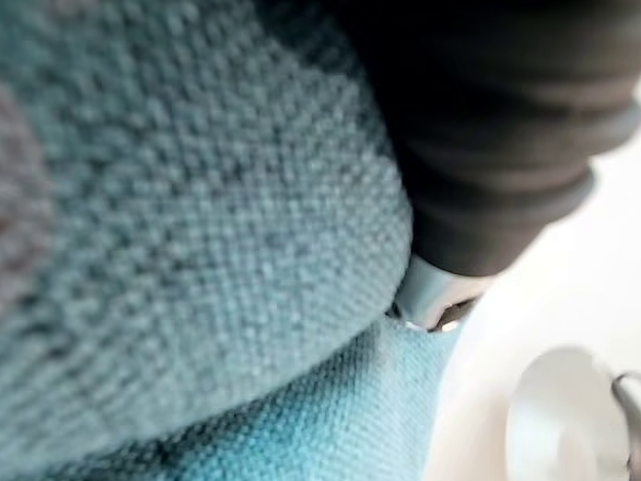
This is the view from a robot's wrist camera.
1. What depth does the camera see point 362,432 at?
About 76 millimetres.
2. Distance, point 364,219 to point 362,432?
About 49 millimetres.
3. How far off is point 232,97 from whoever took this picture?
About 51 millimetres.
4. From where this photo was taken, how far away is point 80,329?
About 46 millimetres.
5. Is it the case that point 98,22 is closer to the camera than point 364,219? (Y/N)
Y.
